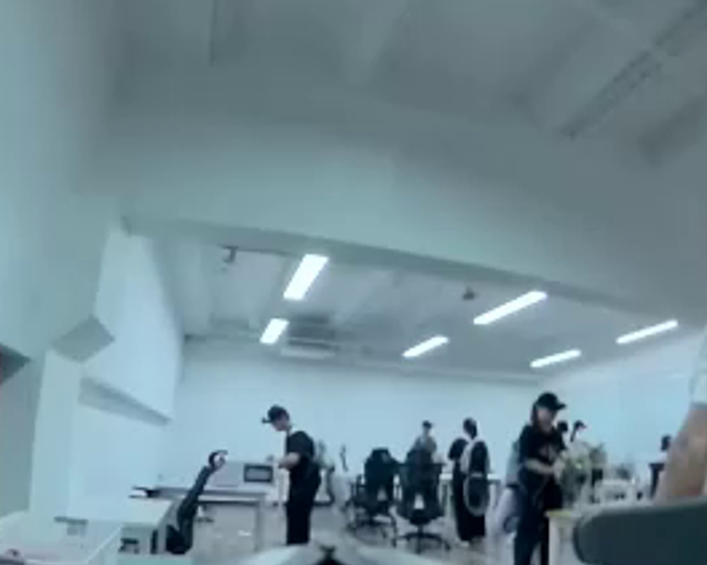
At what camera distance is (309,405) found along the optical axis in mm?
4947

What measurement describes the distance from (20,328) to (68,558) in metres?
0.87

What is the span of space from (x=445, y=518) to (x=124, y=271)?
4243 mm

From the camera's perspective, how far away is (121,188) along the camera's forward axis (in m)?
1.70

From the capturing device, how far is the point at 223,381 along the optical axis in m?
4.81

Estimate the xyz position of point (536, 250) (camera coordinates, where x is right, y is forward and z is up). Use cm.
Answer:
(113.7, 244.5, 21.9)

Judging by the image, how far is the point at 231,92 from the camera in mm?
2089

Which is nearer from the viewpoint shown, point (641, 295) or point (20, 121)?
point (20, 121)

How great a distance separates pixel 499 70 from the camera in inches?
101.09

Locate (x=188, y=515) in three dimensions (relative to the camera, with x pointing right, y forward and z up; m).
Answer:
(-1.252, 2.586, -1.759)

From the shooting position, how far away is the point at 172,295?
4.40m

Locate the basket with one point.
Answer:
[30,558]

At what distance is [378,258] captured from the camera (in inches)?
84.43

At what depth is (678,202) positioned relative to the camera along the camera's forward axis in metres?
3.46

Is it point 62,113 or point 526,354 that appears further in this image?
point 526,354

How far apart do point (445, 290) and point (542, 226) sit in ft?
6.61

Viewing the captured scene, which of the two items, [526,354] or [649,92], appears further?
[526,354]

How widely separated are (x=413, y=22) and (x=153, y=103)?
152.3 cm
